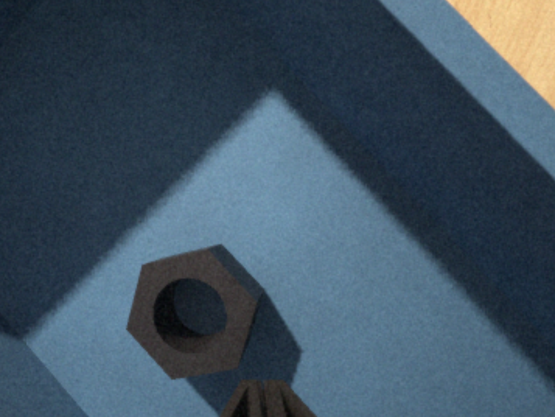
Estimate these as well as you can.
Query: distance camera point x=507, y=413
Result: Close to 138 mm.
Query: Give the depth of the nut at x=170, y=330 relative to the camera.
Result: It's 135 mm away.
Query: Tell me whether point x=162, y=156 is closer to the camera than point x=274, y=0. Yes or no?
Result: no
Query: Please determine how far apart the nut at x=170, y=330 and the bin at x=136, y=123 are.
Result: Approximately 75 mm.
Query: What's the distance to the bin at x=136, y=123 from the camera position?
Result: The bin at x=136, y=123 sits about 149 mm away.
